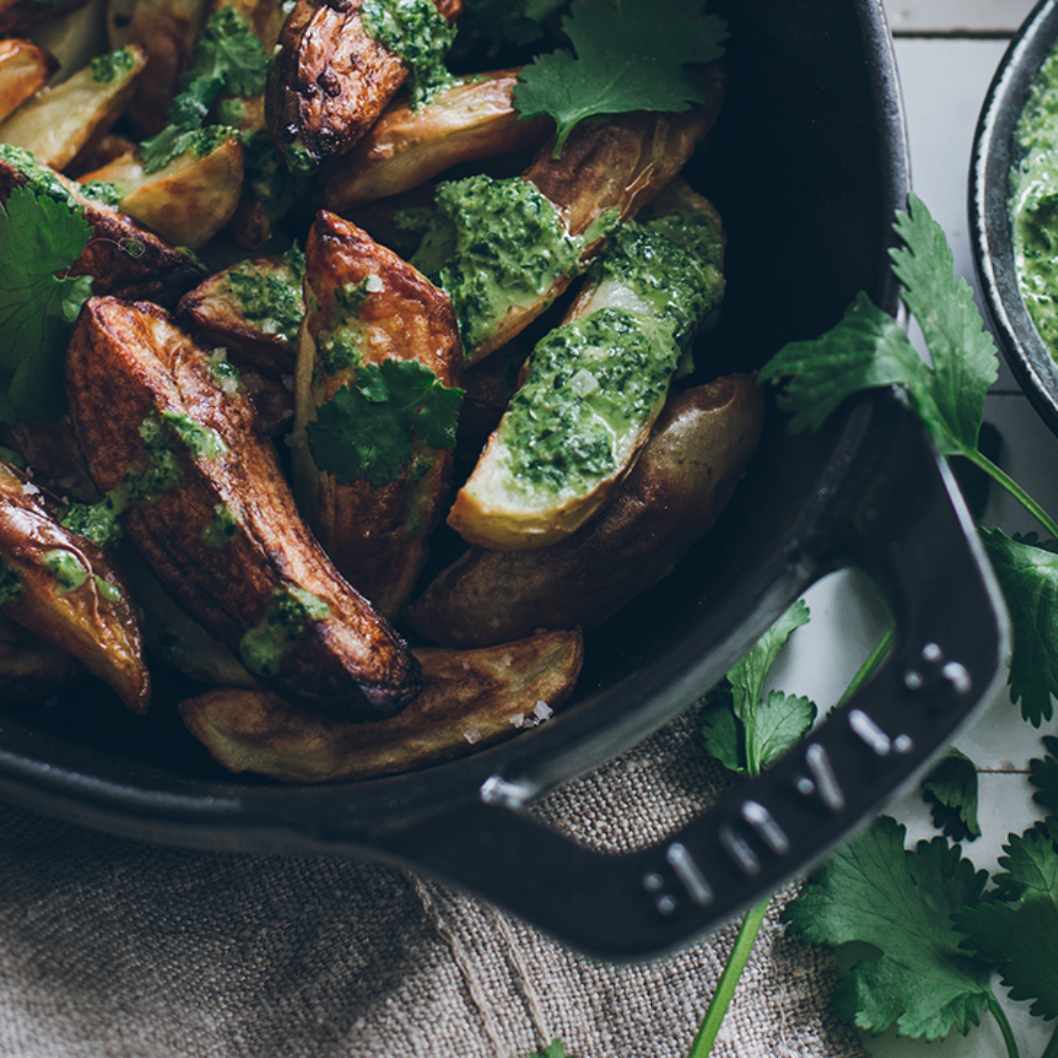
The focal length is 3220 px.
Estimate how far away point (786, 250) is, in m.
0.395
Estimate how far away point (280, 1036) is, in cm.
39.5
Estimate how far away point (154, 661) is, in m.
0.385
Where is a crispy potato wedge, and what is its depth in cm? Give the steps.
Position in the image: (223, 513)
Edge pixels: (81, 312), (371, 718)
Size in pixels = sqrt((371 - 81)^2 + (718 - 312)^2) = 499 px
True size ≈ 5.7 cm
Distance from the camera = focal length * true size / size in pixels = 3220 * 5.7 / 499 = 36.8 cm
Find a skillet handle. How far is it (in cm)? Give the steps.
Position in the image: (797, 786)
Edge pixels: (542, 928), (986, 567)
Size in pixels = sqrt((986 - 542)^2 + (928 - 567)^2) = 572 px
True size ≈ 6.1 cm
Distance from the camera = focal length * true size / size in pixels = 3220 * 6.1 / 572 = 34.3 cm
